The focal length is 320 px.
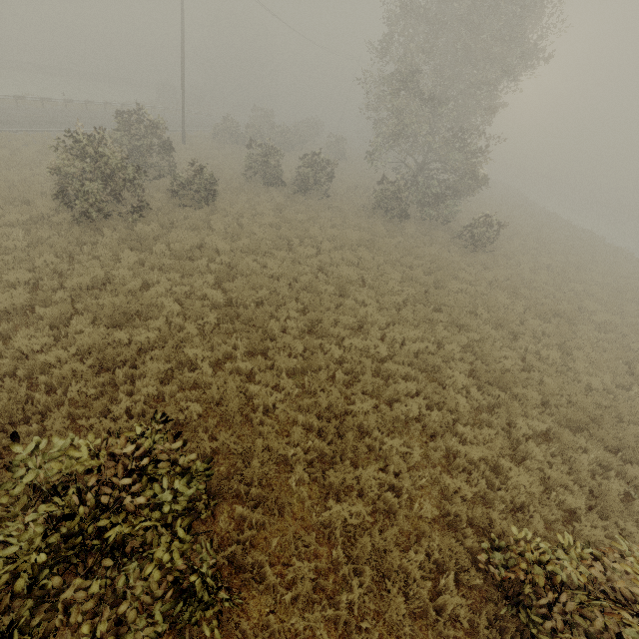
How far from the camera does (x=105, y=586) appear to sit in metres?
2.96

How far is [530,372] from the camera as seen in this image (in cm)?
1021

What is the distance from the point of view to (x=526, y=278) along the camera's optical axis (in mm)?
17562

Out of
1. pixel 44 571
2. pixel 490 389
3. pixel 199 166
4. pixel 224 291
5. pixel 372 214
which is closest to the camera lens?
pixel 44 571

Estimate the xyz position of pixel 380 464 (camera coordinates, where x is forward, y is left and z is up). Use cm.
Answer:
(683, -131, -310)

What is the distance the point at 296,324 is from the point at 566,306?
12682mm

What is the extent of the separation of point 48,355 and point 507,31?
2357 cm

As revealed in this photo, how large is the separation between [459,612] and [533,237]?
91.9 ft

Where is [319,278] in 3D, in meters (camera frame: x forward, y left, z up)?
(12.72, -0.02, 1.65)

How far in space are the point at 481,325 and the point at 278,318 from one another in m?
7.56

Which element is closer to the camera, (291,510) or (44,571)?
(44,571)

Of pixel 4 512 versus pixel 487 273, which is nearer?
pixel 4 512

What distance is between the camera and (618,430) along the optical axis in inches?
337

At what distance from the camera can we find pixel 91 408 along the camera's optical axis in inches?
245

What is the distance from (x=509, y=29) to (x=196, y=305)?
20162 mm

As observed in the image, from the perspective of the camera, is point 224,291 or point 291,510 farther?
point 224,291

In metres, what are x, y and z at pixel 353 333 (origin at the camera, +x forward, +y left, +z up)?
(9.72, -1.05, -0.44)

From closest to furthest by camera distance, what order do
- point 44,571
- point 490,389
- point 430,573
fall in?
point 44,571
point 430,573
point 490,389

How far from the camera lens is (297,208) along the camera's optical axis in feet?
60.4

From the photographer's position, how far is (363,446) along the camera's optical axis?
681 cm

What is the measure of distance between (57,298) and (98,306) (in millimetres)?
967

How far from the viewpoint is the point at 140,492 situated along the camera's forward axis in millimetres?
3086
